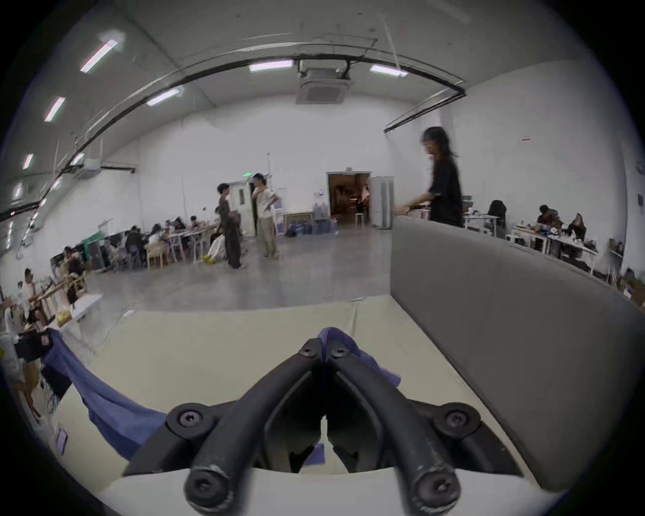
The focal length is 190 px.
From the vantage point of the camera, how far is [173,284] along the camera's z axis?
2.89m

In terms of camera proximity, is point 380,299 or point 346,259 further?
point 346,259

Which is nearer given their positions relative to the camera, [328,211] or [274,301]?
[274,301]

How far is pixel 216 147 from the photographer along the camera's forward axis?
5.48 m

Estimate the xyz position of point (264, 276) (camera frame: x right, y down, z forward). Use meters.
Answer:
(-0.966, 0.311, 3.088)

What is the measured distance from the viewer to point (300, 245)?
199.42 inches

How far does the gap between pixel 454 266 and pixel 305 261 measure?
10.570ft

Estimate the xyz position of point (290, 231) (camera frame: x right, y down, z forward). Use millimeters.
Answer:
(-1037, -877, 6168)

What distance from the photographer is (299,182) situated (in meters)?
6.33

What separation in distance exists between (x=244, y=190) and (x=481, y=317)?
704.9 centimetres

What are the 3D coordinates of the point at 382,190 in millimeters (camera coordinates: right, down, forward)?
(1977, -2192, 5805)

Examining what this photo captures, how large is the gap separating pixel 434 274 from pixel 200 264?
186.61 inches

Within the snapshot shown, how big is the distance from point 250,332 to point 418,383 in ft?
2.73

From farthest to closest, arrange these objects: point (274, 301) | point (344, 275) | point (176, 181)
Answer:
point (176, 181) → point (344, 275) → point (274, 301)

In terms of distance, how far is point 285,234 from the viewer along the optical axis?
20.843 feet

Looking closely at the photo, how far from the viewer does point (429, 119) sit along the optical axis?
17.692 ft

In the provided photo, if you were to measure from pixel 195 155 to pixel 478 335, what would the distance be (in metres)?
8.28

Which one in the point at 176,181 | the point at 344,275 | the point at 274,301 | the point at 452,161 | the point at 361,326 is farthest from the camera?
the point at 176,181

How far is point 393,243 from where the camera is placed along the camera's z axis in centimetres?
107.2

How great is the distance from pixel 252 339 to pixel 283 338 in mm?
165

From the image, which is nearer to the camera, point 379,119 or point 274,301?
point 274,301

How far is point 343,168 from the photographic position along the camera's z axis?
635.7 cm

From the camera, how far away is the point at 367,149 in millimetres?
6239
